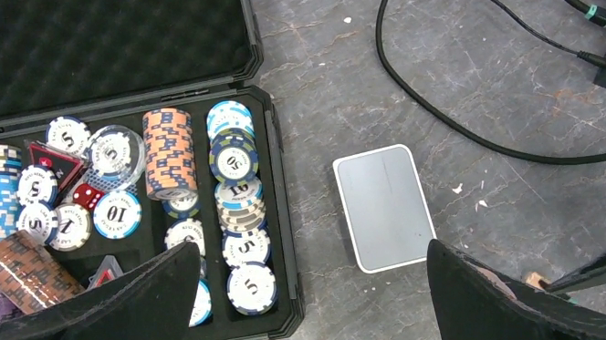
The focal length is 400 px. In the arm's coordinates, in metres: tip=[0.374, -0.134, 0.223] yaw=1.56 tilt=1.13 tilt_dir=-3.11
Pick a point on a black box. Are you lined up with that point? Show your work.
Black box: pixel (99, 50)
Where the gripper would land if lowered straight down: (336, 276)
Gap right in the picture ≈ -0.194 m
Gap up in the picture ≈ 0.187 m
Picture right, in the arm's axes = (cos(yaw), sin(yaw)) = (cos(1.56), sin(1.56)) = (0.011, 1.000)
Picture up, in the arm's axes = (-sin(yaw), cos(yaw)) = (-1.000, 0.011)
Move = gap right × picture right + gap up × picture up = -0.194 × (0.011, 1.000) + 0.187 × (-1.000, 0.011) = (-0.189, -0.192) m
New position = tip + move = (0.374, -0.134) + (-0.189, -0.192) = (0.185, -0.326) m
Distance to move = √((-0.189)² + (-0.192)²) = 0.269 m
Lined up (within 0.02 m)? 0.269 ≥ 0.02, so no
